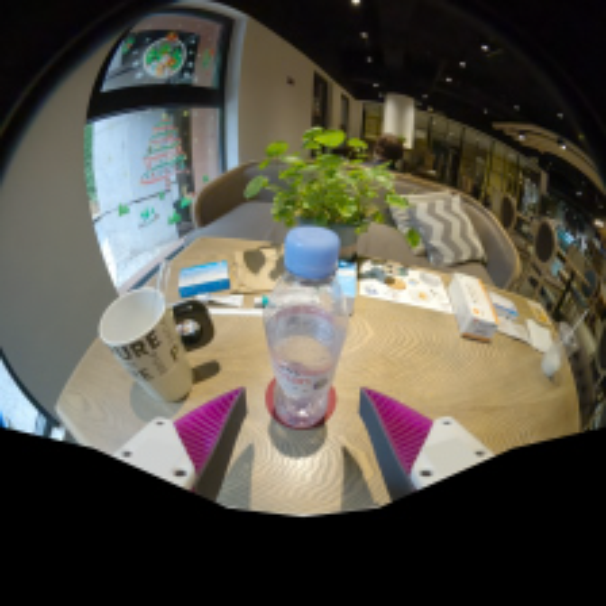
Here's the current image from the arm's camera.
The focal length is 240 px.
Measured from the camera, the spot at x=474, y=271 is 99.2 centimeters away.
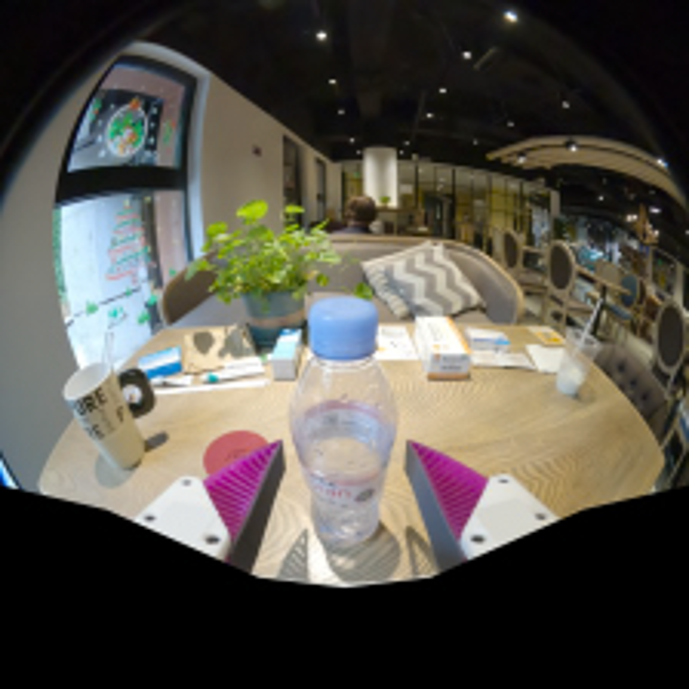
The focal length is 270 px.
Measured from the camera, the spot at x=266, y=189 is 258.2 centimeters away.
